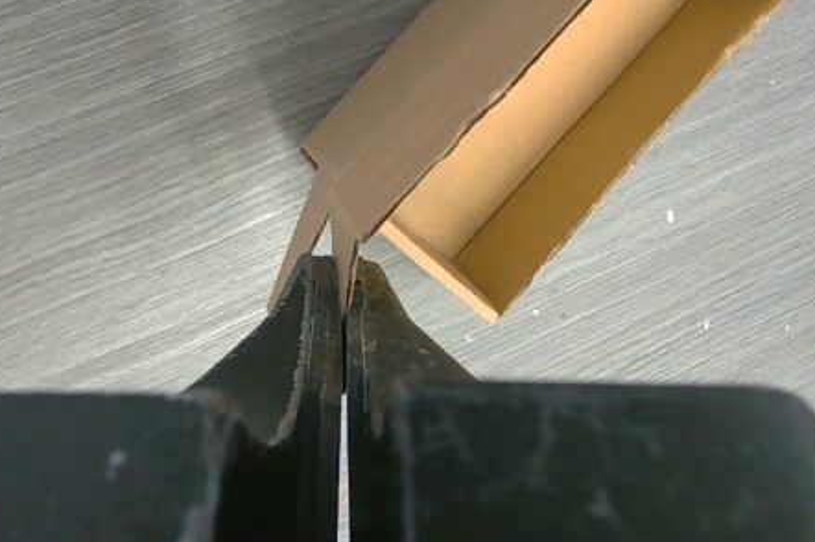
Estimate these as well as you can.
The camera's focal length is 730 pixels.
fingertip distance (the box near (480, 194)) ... 16.7 cm
